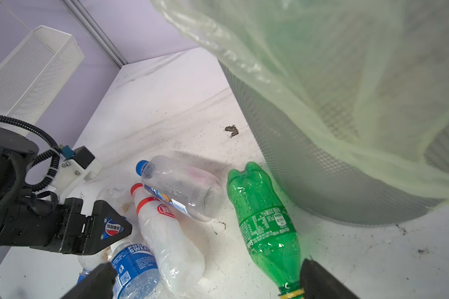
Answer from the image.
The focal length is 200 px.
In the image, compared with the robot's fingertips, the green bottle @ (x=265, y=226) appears higher.
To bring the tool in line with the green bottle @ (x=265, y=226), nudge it right.
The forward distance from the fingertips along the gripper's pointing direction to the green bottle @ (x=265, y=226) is 10 centimetres.
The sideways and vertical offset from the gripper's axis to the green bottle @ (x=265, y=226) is 6 centimetres right and 7 centimetres down.
